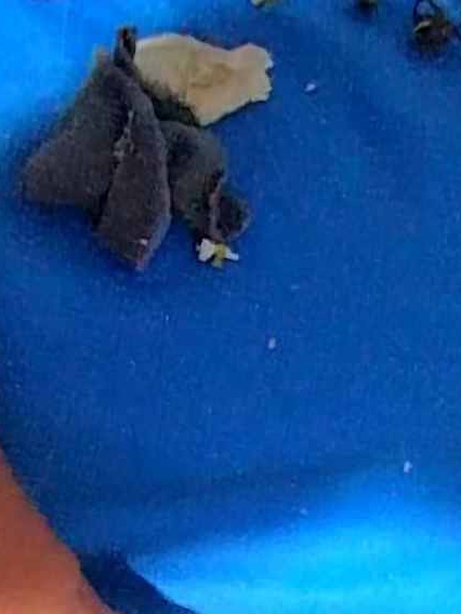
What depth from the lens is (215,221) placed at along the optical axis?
0.389m

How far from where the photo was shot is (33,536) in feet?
0.931

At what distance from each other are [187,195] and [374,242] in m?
0.089

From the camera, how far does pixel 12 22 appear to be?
1.504 ft

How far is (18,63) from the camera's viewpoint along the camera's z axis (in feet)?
1.452

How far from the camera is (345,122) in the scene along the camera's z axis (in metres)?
0.425

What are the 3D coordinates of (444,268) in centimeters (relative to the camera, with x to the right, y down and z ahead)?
(9.8, -1.7, 37.7)

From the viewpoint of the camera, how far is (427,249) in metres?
0.382

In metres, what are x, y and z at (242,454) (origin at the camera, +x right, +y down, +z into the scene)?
(0.005, 0.062, 0.340)

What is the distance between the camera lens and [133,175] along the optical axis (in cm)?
38.4

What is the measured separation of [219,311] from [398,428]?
3.76 inches

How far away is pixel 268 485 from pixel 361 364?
69 mm

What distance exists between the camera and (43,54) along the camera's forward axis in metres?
0.441

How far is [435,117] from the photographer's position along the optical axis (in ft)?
1.385

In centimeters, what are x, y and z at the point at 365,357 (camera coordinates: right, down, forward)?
(6.0, 2.3, 36.0)

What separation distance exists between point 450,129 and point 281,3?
118 mm

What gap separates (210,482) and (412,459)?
0.084m

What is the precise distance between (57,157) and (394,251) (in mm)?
162
